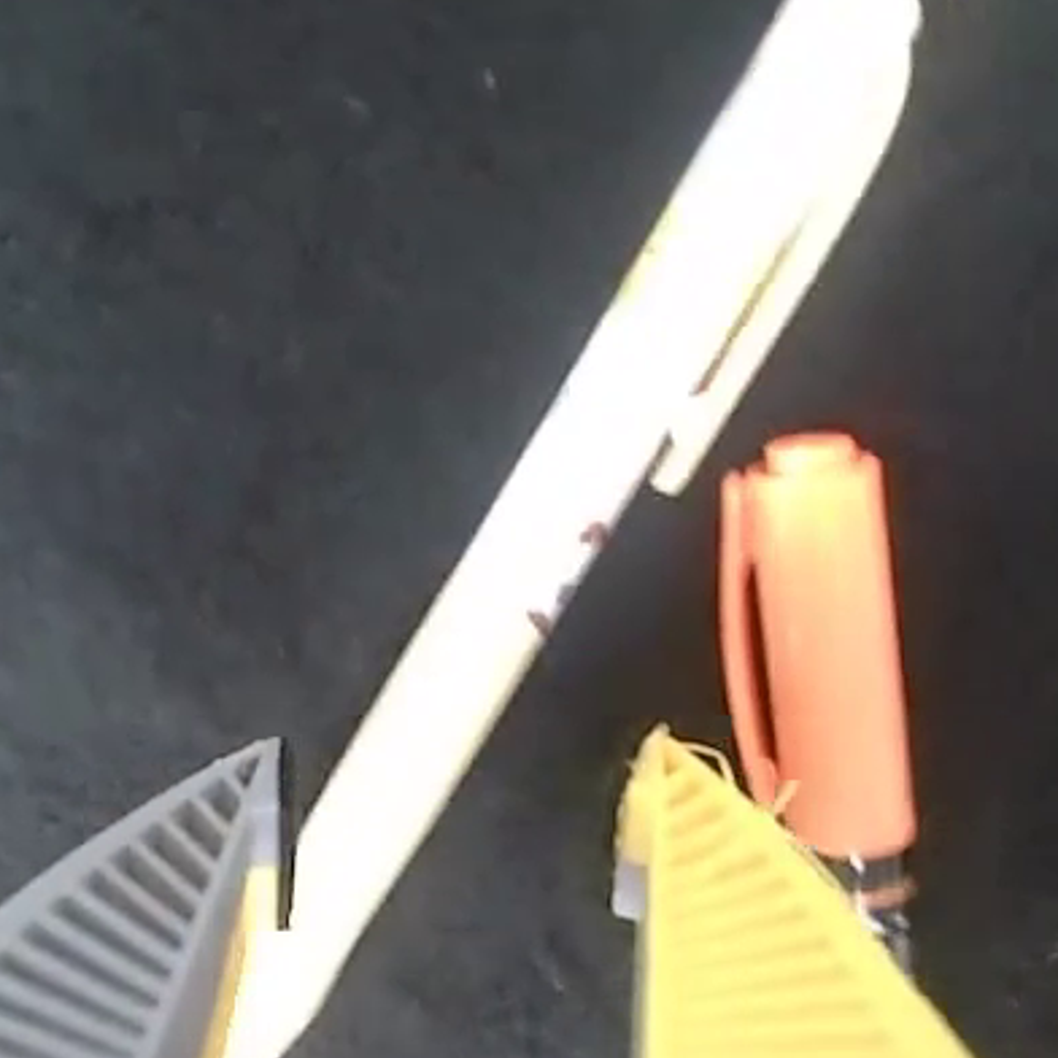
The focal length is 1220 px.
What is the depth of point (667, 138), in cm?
12.5
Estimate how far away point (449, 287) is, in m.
0.131
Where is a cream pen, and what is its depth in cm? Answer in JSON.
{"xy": [603, 462], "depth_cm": 13.4}
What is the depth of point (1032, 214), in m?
0.123
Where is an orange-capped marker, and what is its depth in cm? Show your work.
Location: (819, 638)
Edges: (790, 435), (832, 868)
Size in the image = sqrt((832 - 790)^2 + (868 - 435)^2) = 435 px
Real size ≈ 5.0 cm
Distance = focal length * real size / size in the image = 1220 * 5.0 / 435 = 14.0 cm
